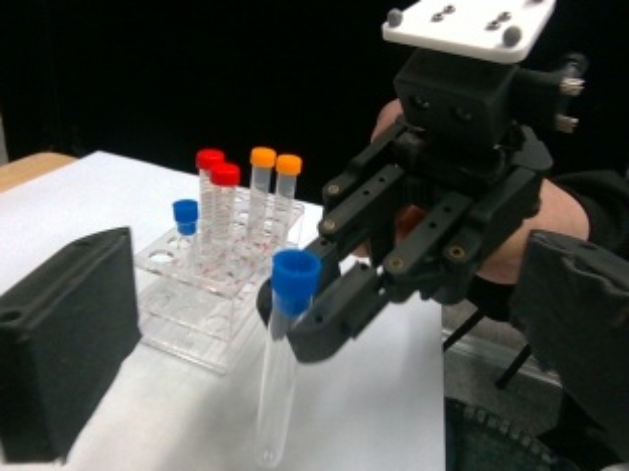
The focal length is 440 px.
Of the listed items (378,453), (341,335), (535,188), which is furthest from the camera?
(378,453)

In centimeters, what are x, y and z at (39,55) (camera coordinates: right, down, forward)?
(-82.0, -53.9, 124.0)

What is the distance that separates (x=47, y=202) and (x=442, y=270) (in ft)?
1.53

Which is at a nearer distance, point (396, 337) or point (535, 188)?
point (535, 188)

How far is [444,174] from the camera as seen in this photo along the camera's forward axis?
19.0 centimetres

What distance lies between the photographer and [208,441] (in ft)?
0.86

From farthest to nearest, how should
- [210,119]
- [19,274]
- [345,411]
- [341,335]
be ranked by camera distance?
[210,119], [19,274], [345,411], [341,335]

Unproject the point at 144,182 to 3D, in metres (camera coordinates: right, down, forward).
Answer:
(-0.225, -0.071, 0.563)

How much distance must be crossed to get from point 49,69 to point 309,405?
1.41m

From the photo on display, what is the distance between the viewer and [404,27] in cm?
16.3

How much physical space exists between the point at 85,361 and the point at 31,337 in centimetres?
1.7

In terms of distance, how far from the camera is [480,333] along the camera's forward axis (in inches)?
55.70

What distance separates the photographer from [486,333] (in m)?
1.42

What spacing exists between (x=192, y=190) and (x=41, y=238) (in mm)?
196

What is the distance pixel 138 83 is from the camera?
1.17 meters

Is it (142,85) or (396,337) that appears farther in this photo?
(142,85)

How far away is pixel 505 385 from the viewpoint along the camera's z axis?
1.24 metres

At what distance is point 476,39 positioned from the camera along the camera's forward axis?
0.15 metres

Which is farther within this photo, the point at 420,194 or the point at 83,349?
the point at 420,194

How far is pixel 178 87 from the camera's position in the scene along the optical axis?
1128 millimetres

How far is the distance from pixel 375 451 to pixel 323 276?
162 mm

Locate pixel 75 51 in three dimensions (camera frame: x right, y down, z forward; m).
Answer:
(-0.686, -0.530, 1.203)
